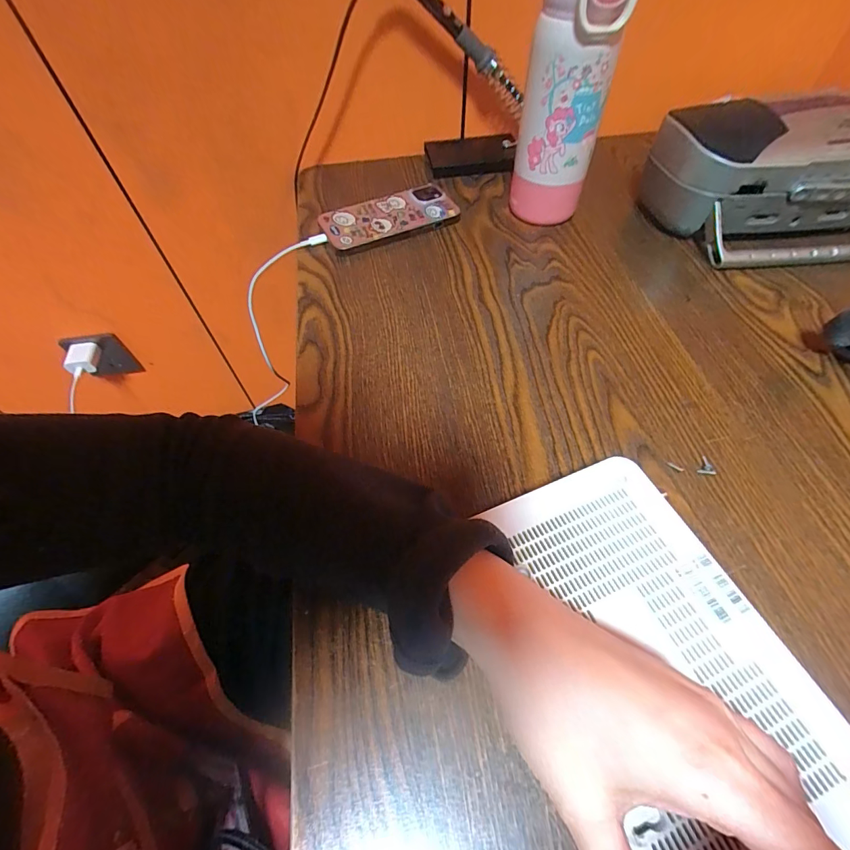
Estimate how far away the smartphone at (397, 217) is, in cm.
44.9
